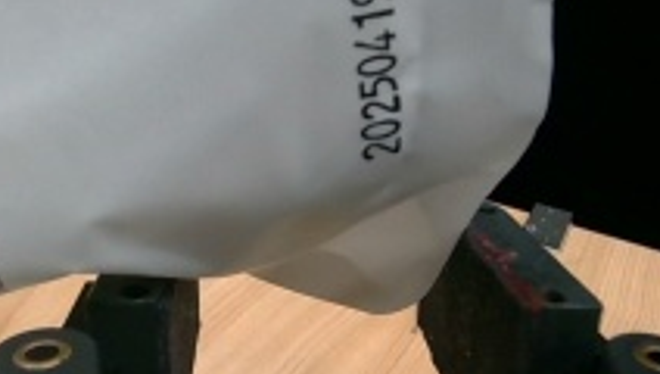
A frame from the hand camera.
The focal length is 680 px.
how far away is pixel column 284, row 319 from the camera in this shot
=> It's about 0.282 metres away.
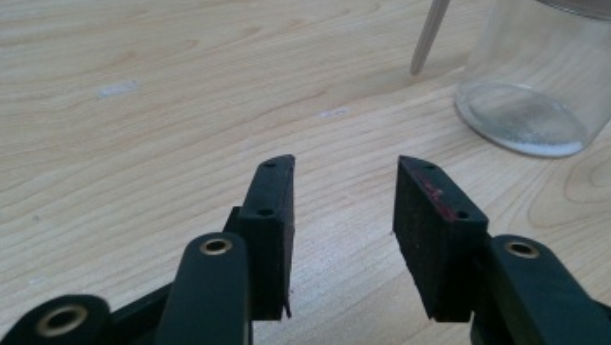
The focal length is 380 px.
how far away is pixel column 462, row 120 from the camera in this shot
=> It's about 0.220 metres away.
